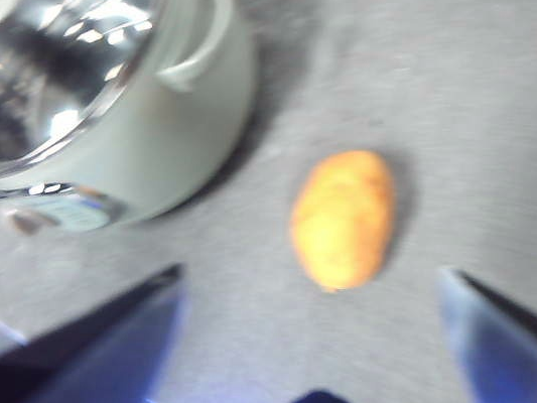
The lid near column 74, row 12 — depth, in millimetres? Roughly 392 mm from the viewpoint.
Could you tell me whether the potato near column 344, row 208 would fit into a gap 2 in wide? No
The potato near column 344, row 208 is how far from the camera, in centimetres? 28.6 cm.
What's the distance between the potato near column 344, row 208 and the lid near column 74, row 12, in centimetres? My estimate is 29.8 cm.
